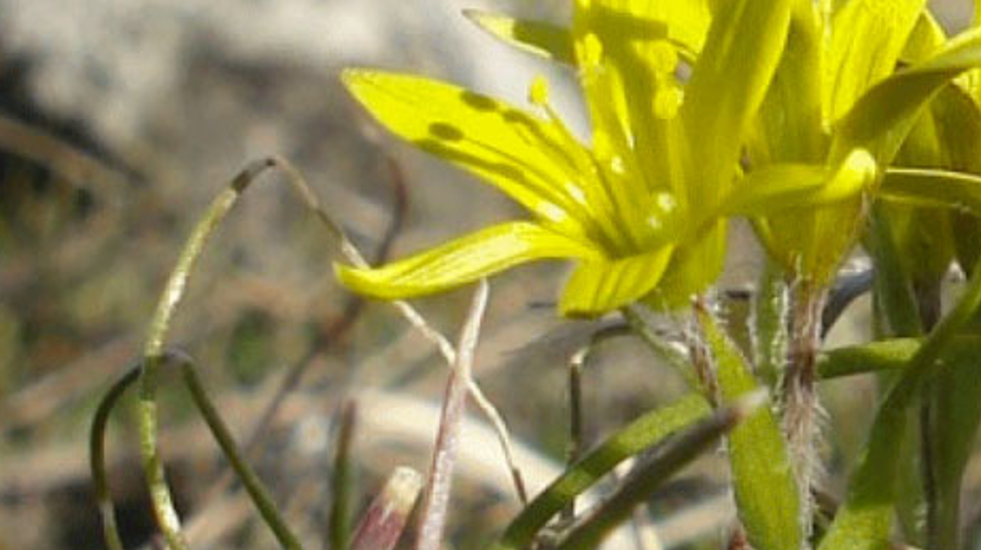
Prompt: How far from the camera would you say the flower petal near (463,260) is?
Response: ~15.5 cm

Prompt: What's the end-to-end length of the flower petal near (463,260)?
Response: ~1.1 cm

